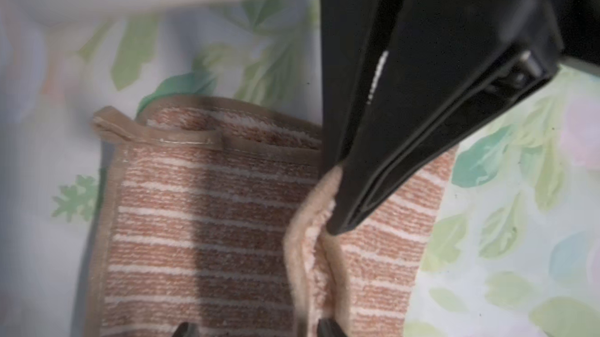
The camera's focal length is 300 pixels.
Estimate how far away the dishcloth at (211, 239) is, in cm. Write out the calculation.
True span ≈ 15.5 cm
Opposite edges: (100, 213), (411, 286)
Span in the image = √((411 - 100)² + (286 - 213)²) = 319 px
Depth = focal length · true span / span in the image = 300 · 15.5 / 319 = 14.6 cm
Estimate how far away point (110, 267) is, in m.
0.147
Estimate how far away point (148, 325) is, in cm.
14.8
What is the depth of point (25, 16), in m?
0.151
